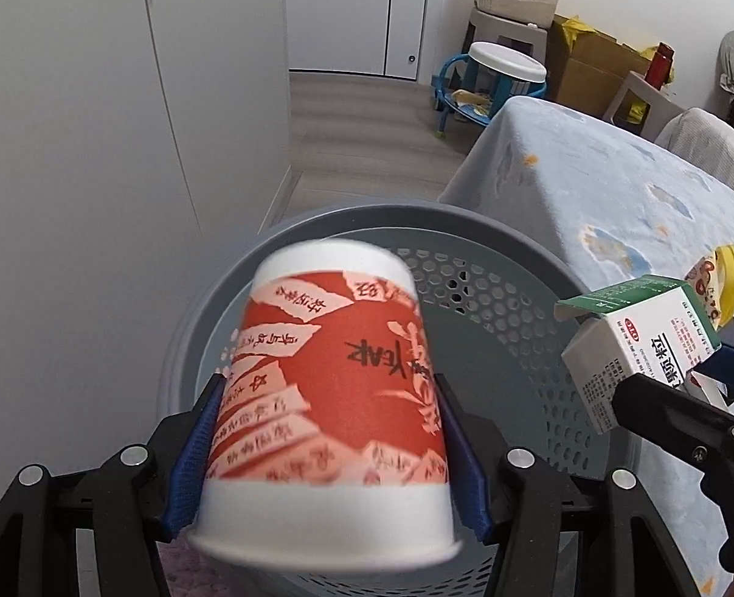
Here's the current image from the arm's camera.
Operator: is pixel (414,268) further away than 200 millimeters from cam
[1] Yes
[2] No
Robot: [1] Yes
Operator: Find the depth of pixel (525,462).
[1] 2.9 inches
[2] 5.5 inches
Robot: [1] 2.9 inches
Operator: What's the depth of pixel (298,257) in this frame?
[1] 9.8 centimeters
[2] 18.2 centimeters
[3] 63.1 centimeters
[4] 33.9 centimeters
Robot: [1] 9.8 centimeters
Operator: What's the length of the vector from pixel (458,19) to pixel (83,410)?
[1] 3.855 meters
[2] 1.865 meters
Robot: [2] 1.865 meters
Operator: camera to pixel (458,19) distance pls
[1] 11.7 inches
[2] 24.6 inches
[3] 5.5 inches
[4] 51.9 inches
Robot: [4] 51.9 inches
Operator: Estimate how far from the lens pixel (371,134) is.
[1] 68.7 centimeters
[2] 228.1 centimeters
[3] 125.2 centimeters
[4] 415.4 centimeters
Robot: [3] 125.2 centimeters
